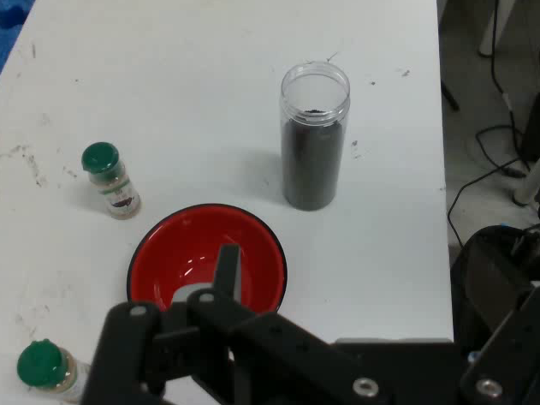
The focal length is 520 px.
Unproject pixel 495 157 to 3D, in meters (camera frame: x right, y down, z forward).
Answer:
(0.538, -0.106, 1.244)

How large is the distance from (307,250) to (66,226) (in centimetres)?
27.9

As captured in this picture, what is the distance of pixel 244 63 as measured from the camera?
27.78 inches

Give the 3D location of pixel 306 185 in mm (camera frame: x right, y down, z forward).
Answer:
(39, -18, 549)

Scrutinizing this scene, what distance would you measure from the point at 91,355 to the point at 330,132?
32.8cm

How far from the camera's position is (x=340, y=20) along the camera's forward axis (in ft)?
2.42

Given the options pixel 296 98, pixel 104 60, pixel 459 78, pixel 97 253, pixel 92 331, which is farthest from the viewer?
pixel 459 78

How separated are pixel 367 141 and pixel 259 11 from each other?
0.27 meters

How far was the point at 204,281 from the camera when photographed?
0.56m

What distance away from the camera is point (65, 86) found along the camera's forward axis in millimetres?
701

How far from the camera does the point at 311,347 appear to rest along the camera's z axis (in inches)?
4.25

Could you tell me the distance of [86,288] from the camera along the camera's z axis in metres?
0.56

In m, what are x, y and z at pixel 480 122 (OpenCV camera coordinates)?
(0.521, -0.197, 1.291)

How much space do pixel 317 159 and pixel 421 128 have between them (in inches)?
8.04

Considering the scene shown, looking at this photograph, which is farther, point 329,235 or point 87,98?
point 87,98

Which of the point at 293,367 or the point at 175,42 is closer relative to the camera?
the point at 293,367

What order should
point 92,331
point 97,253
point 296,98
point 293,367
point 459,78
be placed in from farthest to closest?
point 459,78 > point 97,253 > point 92,331 > point 296,98 > point 293,367

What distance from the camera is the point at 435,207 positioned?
59.1 centimetres

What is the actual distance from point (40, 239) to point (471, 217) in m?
0.92

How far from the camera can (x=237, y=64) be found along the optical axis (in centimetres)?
70.6

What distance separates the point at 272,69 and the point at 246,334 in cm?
61.9

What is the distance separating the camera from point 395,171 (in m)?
0.62

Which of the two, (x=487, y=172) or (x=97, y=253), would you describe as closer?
(x=97, y=253)
